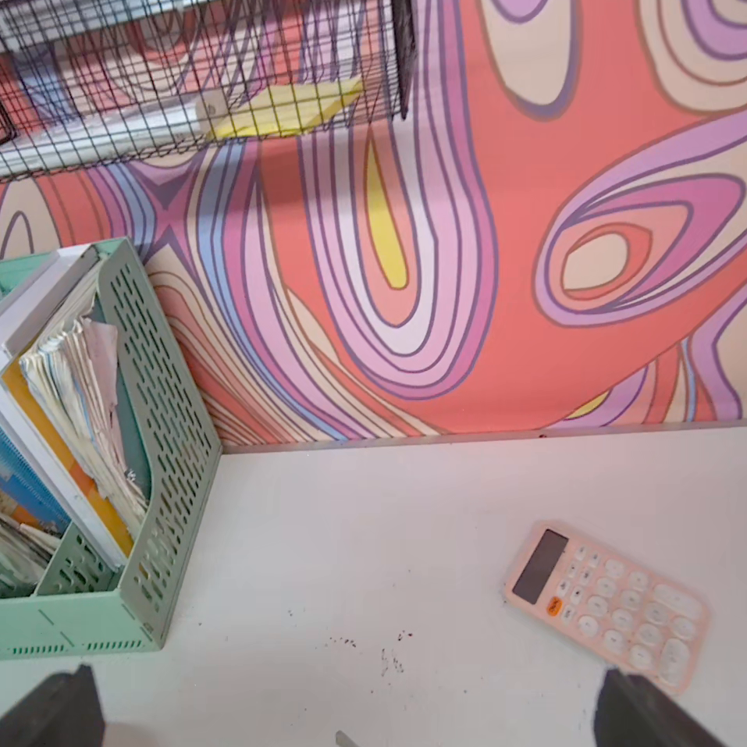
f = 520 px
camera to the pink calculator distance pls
436 mm.
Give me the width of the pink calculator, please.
85 mm.
